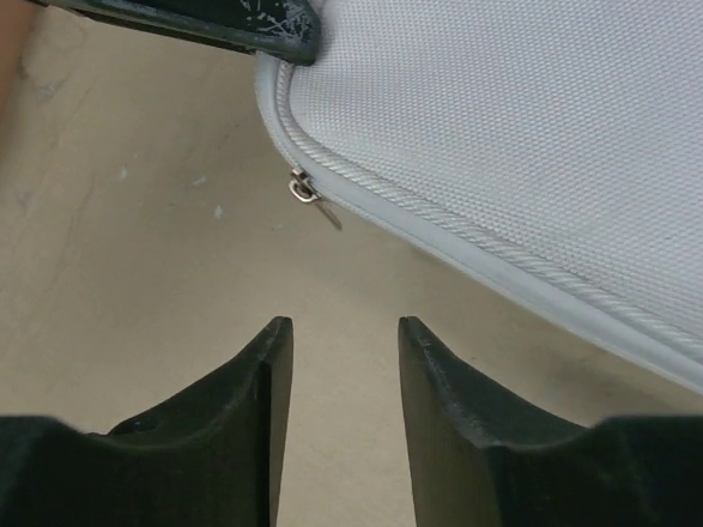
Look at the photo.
Can you tell how far pixel (176, 337) is from the camera? Report lengths in cm. -> 28.8 cm, roughly.
Is it the case that pixel (412, 86) lies farther from the camera than pixel (701, 41)? -> yes
Which is nearer to the camera, would you say: pixel (126, 94) or pixel (435, 341)? -> Going with pixel (435, 341).
what is distance of pixel (662, 97) to the camera
Report lengths in cm. -> Estimated at 12.9 cm.
I want to know how far pixel (638, 235) is from the camera. Report lengths in cm. -> Estimated at 12.9 cm.
